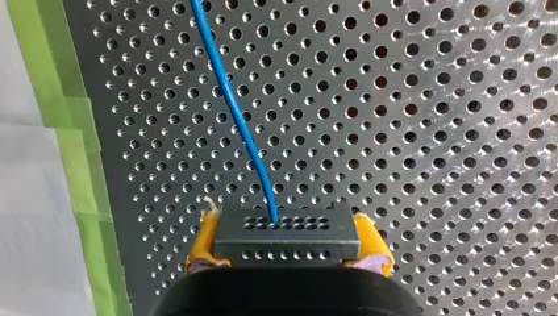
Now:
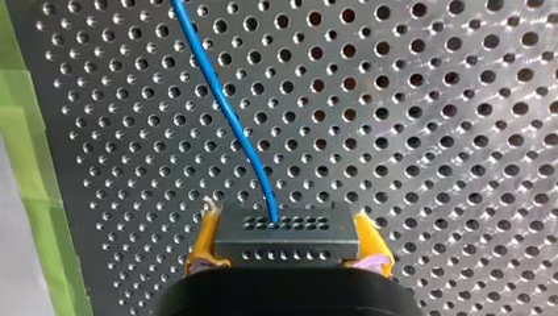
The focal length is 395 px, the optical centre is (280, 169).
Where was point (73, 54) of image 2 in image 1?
[130, 84]
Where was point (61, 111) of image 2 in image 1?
[116, 134]
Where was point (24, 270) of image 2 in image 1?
[71, 279]
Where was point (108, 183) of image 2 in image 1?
[156, 199]
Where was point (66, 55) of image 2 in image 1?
[124, 85]
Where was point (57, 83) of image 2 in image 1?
[114, 109]
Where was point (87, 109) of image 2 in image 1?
[140, 133]
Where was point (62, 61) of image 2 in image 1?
[120, 90]
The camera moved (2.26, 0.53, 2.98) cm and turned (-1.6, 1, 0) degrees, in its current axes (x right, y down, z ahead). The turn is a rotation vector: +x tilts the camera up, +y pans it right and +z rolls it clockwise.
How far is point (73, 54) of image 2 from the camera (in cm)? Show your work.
Match in image 1: (130, 84)
Lens distortion: small
With the camera's turn undone = (130, 84) rotated by (1.6, -1, 0) degrees = (121, 72)
Parallax in x = 121 − 73 = 48 px
Pixels from centre = 121 − 280 = -159 px
Depth = (focal length × move right − pixels from centre × move ahead) ÷ parallax = (395 × 2.26 − (-159) × 2.98) ÷ 48 = (892.7 − (-473.82)) ÷ 48 = 1366.52 ÷ 48 = 28.5 cm
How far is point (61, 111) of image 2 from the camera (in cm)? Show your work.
Match in image 1: (116, 134)
Lens distortion: small
With the camera's turn undone = (116, 134) rotated by (1.6, -1, 0) degrees = (107, 123)
Parallax in x = 107 − 61 = 46 px
Pixels from centre = 107 − 280 = -173 px
Depth = (focal length × move right − pixels from centre × move ahead) ÷ parallax = (395 × 2.26 − (-173) × 2.98) ÷ 46 = (892.7 − (-515.54)) ÷ 46 = 1408.24 ÷ 46 = 30.6 cm
